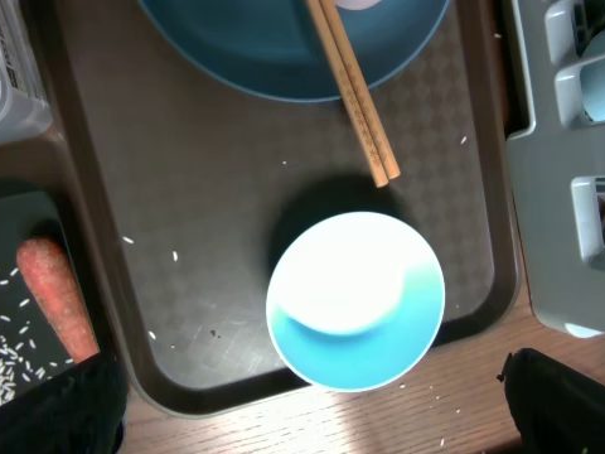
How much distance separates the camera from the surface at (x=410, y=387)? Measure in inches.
13.1
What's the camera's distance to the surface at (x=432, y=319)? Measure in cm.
27.8
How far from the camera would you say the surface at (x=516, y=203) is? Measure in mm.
323
